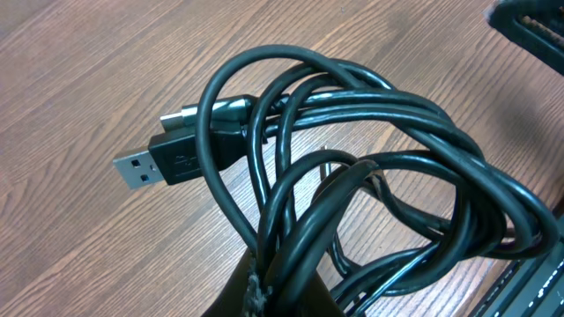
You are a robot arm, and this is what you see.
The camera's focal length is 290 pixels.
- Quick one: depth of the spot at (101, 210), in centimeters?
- 36.2 centimeters
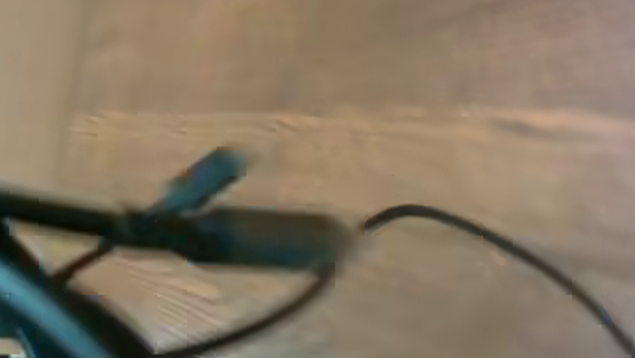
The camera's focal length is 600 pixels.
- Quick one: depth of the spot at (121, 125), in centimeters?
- 74.5 centimeters
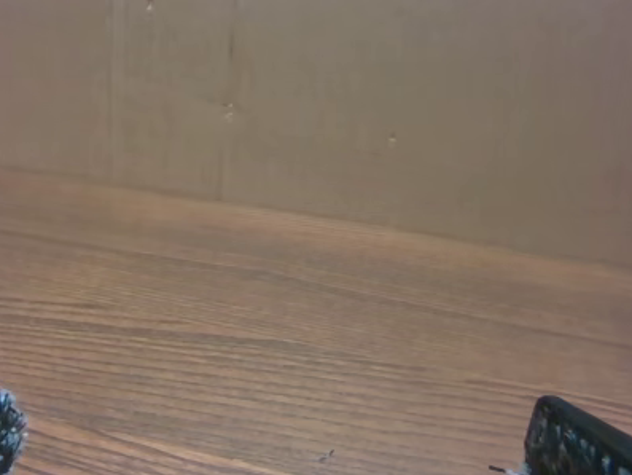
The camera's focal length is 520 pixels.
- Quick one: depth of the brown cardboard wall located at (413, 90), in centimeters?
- 57.2 centimeters
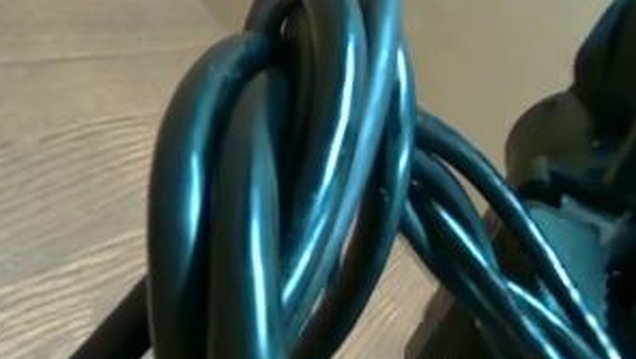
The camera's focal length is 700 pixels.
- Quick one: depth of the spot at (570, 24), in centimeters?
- 85.1 centimeters
